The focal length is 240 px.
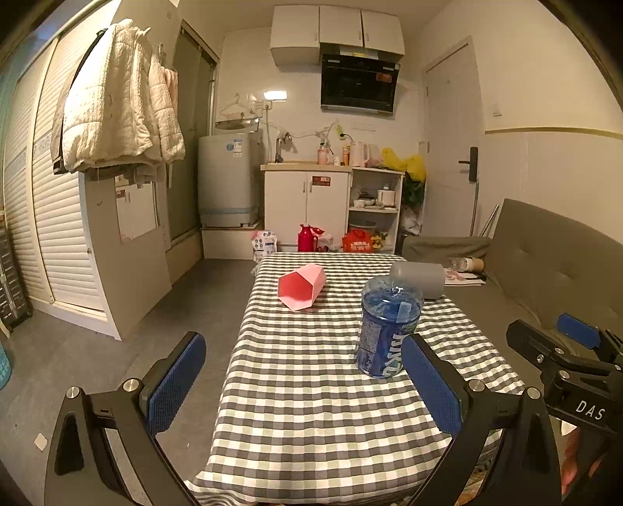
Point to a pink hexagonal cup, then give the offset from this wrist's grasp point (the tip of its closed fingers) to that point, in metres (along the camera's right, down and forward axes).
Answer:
(302, 287), offset (0.000, 0.002, 0.283)

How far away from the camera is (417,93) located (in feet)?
6.006

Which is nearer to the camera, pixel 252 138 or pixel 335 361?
pixel 335 361

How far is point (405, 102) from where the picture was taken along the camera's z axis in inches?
74.64

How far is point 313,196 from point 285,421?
6.231 feet

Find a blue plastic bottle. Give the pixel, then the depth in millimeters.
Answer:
(386,331), 233 millimeters

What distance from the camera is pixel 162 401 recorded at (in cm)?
6.2

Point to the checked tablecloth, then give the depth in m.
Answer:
(312, 389), 0.246 m

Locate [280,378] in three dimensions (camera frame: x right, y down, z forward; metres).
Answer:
(-0.025, 0.133, 0.261)

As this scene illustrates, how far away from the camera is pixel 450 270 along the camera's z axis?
107.8 centimetres

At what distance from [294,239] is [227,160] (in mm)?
890

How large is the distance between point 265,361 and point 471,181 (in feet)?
5.804

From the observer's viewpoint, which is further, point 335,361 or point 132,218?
point 132,218

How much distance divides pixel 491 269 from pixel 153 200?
6.542ft

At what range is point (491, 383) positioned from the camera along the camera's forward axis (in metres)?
0.218

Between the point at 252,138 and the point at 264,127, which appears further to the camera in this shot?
the point at 264,127

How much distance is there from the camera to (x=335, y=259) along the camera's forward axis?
0.639 metres

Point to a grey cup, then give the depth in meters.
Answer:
[419,278], 0.412 meters

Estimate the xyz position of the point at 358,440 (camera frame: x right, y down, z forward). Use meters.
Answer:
(0.053, 0.167, 0.180)

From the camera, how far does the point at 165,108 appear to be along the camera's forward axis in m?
0.817

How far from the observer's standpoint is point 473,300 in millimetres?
814
